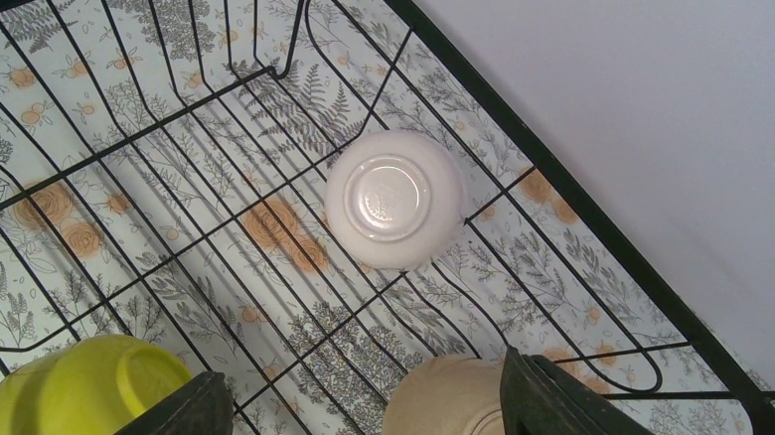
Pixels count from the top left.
[request] In which direction, left or right, would the yellow-green bowl at [68, 399] travel across the frame if it were taken away from the middle?
[reply] left
[request] If an object at the centre and the yellow-green bowl at [68, 399] were listed from right to left, would the yellow-green bowl at [68, 399] be listed before or after the centre object?
[reply] after
